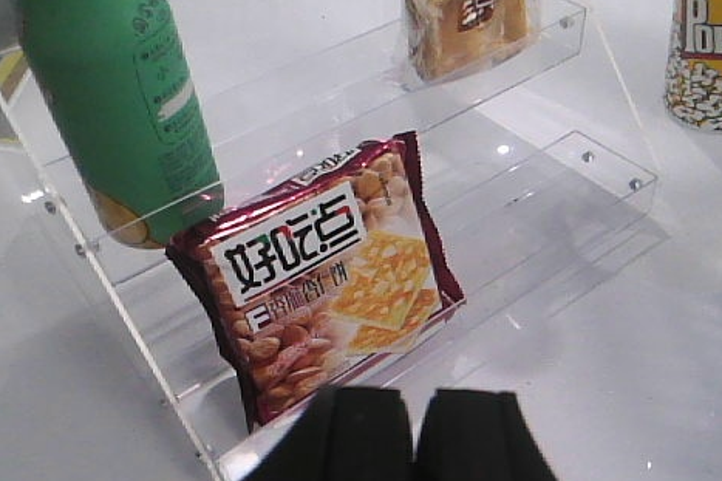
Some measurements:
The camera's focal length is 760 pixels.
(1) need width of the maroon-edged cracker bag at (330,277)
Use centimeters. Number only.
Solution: 13.6
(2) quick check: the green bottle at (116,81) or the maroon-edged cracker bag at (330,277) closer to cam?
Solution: green bottle
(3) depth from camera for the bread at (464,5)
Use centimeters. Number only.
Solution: 44.4
